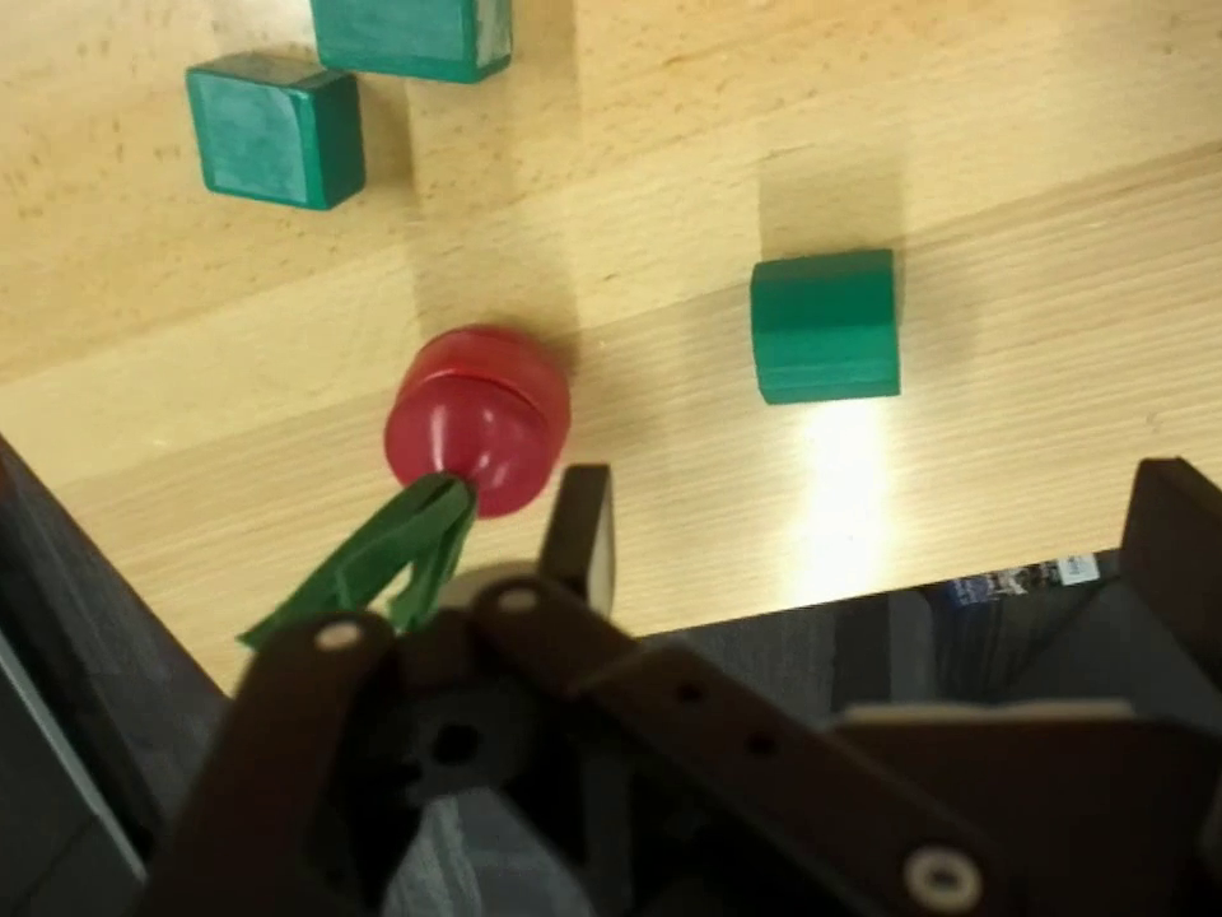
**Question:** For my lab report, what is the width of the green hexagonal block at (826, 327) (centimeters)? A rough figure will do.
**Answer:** I'd estimate 4 cm.

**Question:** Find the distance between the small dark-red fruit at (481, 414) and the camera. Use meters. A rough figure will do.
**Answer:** Roughly 0.25 m from the viewpoint.

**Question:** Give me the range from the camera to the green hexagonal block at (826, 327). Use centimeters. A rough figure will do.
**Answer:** Maybe 24 cm.

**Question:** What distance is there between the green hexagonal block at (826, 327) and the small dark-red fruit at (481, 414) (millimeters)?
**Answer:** Around 95 mm, point to point.

